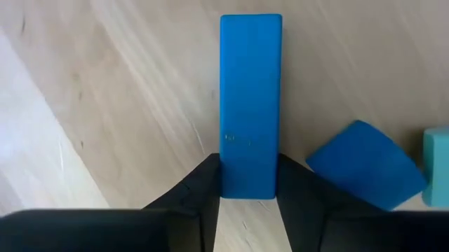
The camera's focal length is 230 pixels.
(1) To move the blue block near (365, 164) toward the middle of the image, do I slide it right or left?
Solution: left
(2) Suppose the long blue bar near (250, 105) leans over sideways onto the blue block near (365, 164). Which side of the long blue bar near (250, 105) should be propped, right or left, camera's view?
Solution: right
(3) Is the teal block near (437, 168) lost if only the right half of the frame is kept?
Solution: no
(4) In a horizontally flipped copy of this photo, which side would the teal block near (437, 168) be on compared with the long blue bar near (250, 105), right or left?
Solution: left
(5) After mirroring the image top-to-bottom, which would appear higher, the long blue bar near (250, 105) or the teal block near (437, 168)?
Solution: the teal block
